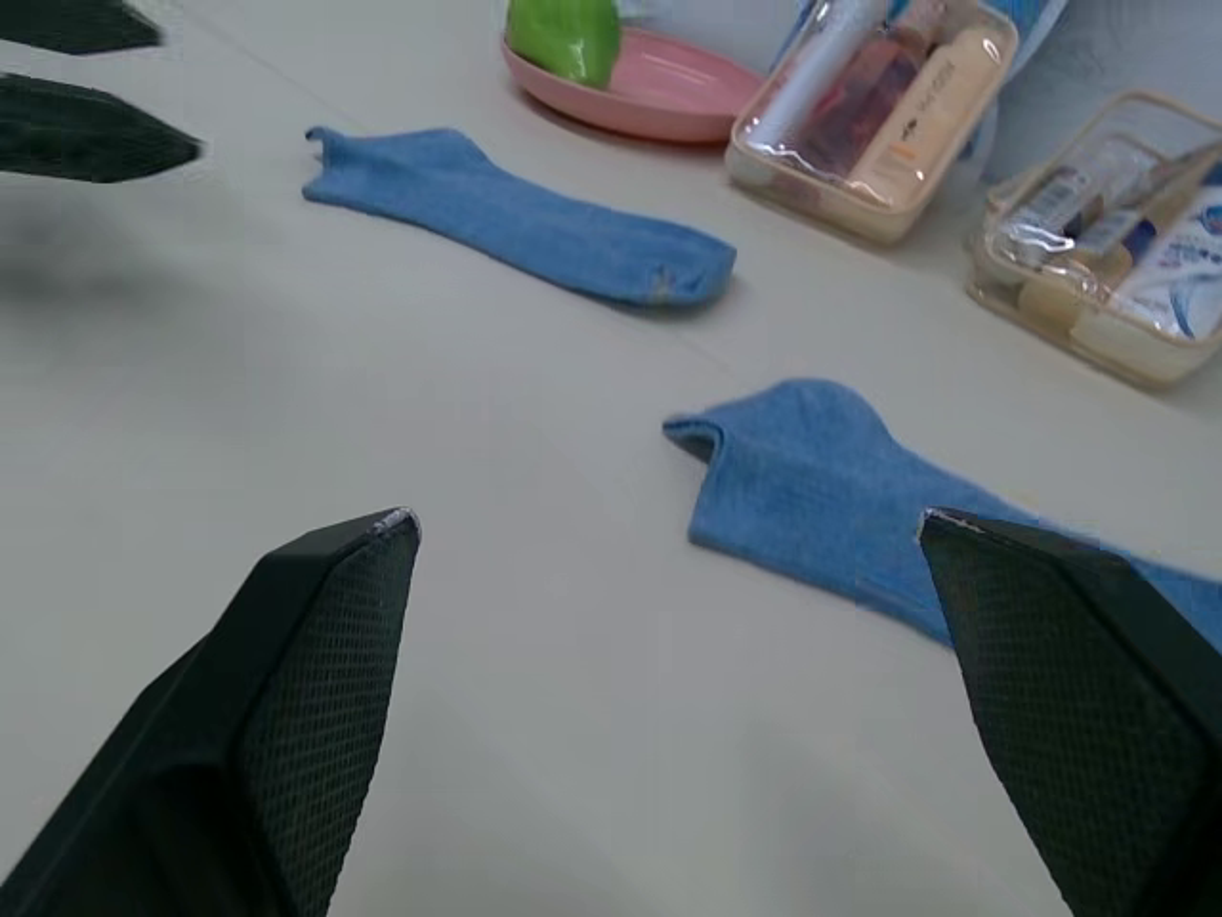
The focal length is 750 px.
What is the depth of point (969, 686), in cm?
9.0
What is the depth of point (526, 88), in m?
0.48
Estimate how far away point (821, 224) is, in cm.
43.7
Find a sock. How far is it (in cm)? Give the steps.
Position in the image: (430, 180)
Opposite edges: (323, 144), (727, 284)
Size in the image = sqrt((727 - 323)^2 + (284 - 144)^2) = 428 px
Physical size ≈ 20.4 cm
Depth = focal length * physical size / size in the image = 750 * 20.4 / 428 = 35.7 cm
